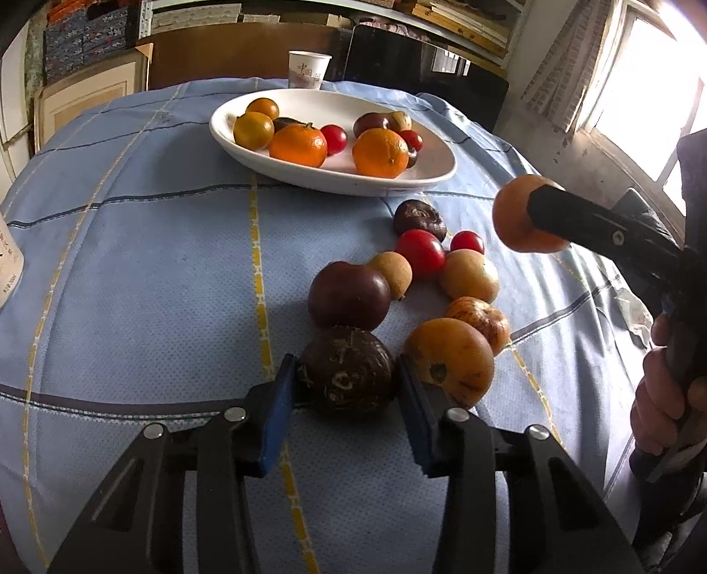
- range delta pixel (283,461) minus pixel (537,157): -110.7 centimeters
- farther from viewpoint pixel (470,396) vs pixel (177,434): pixel (470,396)
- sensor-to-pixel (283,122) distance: 22.7 centimeters
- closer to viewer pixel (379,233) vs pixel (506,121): pixel (379,233)
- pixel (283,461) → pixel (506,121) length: 186.2 centimeters
